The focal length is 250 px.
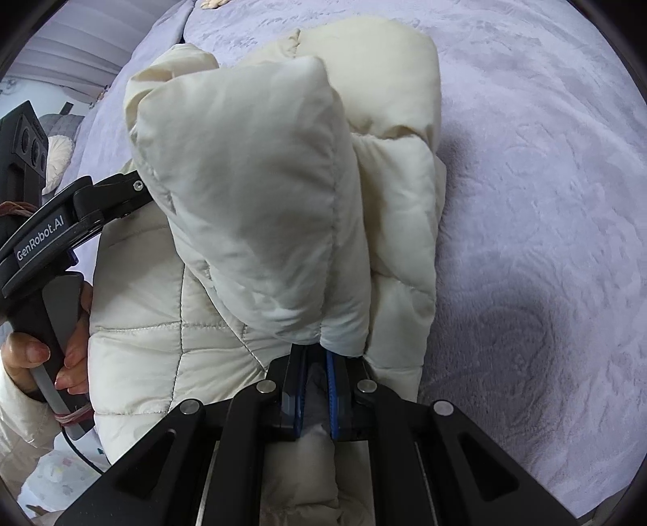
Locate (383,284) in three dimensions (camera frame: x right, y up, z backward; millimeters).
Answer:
(19, -7, -78)

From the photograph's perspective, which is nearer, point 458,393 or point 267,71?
point 267,71

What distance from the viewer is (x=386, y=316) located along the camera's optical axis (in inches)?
3.00

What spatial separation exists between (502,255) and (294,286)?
76mm

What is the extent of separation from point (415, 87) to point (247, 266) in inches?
3.46

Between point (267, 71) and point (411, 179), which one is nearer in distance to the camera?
point (267, 71)

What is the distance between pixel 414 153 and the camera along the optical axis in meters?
0.072

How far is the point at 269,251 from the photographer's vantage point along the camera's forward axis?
0.214ft

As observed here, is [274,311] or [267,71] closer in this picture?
[267,71]

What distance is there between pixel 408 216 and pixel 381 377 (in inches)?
2.18

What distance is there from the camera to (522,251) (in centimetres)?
7.0

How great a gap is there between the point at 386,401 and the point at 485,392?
0.044 m

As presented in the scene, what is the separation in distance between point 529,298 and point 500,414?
0.150 ft

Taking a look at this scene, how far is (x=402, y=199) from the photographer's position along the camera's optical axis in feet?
0.238

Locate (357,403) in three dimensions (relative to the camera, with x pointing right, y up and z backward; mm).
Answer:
(11, -43, -68)

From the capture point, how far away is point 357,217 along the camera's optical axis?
0.224 feet

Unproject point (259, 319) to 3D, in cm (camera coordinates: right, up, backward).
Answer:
(-2.0, -1.7, -7.4)

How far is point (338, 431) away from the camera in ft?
0.197

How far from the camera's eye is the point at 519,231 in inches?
2.82

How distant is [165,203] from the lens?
0.062 meters

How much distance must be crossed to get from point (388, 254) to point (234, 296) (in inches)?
1.97
